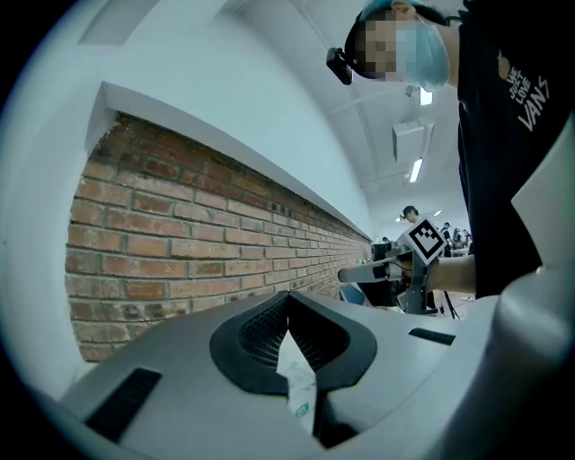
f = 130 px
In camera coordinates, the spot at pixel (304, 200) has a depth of 38 inches.
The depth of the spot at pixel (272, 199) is 28 inches.
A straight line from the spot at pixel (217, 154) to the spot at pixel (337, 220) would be 55 inches long.
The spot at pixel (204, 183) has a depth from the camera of 17 inches.
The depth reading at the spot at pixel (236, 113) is 15 inches.
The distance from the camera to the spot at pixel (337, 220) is 61 inches.
